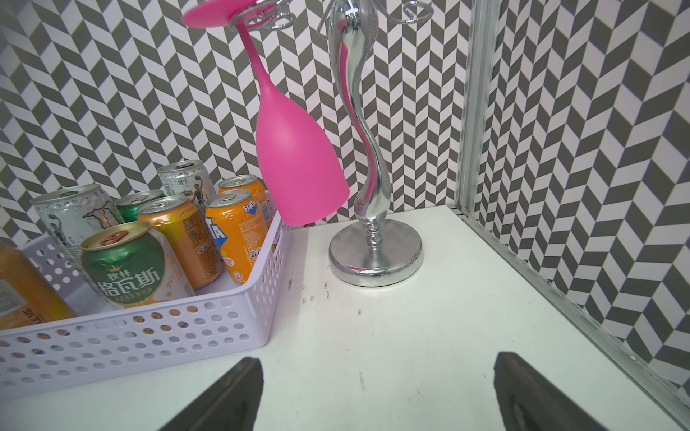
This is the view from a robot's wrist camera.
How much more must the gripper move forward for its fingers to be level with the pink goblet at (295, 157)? 162 mm
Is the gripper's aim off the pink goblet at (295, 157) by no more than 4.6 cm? no
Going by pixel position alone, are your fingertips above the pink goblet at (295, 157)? no
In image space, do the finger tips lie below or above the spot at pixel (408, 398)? above
